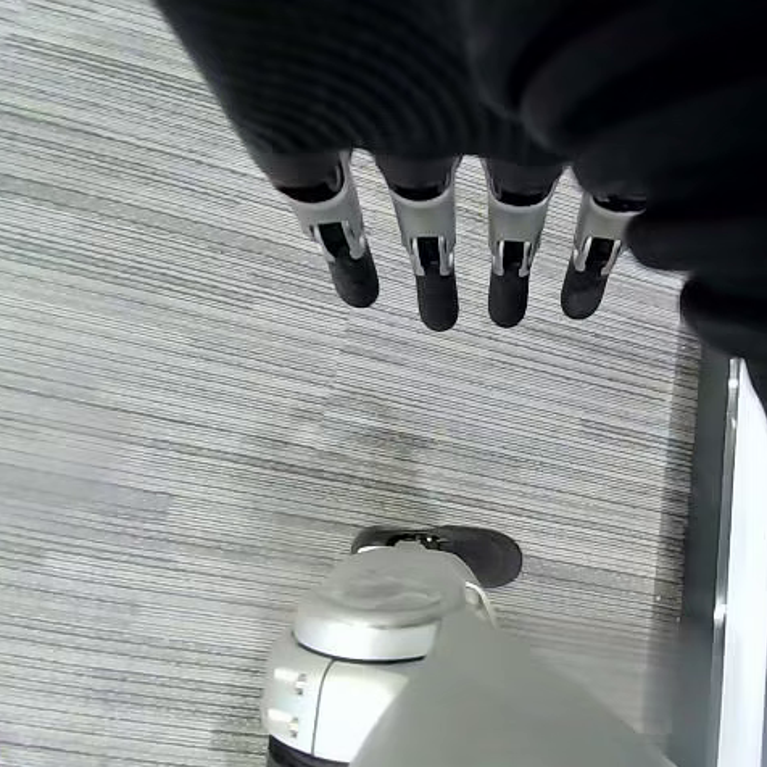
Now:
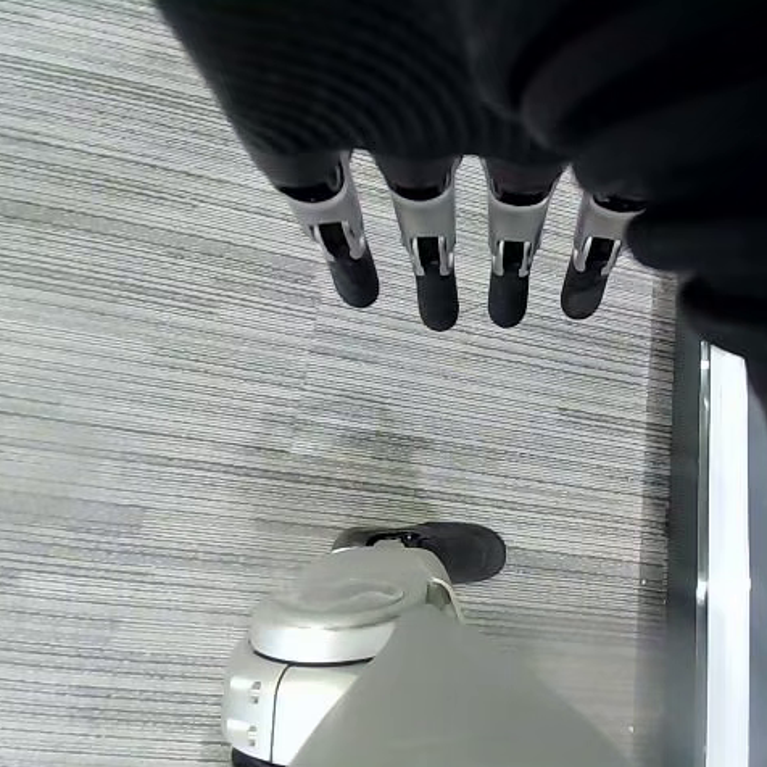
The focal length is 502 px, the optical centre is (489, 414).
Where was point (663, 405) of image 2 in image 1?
[685, 422]
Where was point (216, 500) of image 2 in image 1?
[242, 491]
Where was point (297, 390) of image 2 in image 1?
[326, 388]
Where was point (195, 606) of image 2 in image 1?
[215, 595]
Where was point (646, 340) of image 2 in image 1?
[672, 356]
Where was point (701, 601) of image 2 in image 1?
[719, 623]
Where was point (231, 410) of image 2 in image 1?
[262, 404]
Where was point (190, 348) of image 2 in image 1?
[226, 342]
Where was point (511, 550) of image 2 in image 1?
[527, 558]
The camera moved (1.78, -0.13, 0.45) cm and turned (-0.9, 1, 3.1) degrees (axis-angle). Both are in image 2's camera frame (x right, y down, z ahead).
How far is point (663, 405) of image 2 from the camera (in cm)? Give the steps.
Match in image 1: (685, 422)
Lens distortion: small
Corrected for the turn = (685, 422) rotated by (0.9, -1, -3.1) degrees = (675, 404)
Shift in x = 675 - 663 = 12 px
Pixels from centre = 675 - 489 = 186 px
Depth = (focal length * move right - pixels from centre * move ahead) / shift = (502 * 1.78 - 186 * 0.45) / 12 = (893.56 - 83.7) / 12 = 809.86 / 12 = 67.5 cm
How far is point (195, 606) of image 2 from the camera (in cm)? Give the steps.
Match in image 1: (215, 595)
Lens distortion: small
Corrected for the turn = (215, 595) rotated by (0.9, -1, -3.1) degrees = (215, 603)
Shift in x = 215 - 195 = 20 px
Pixels from centre = 215 - 489 = -274 px
Depth = (focal length * move right - pixels from centre * move ahead) / shift = (502 * 1.78 - (-274) * 0.45) / 20 = (893.56 - (-123.3)) / 20 = 1016.86 / 20 = 50.8 cm
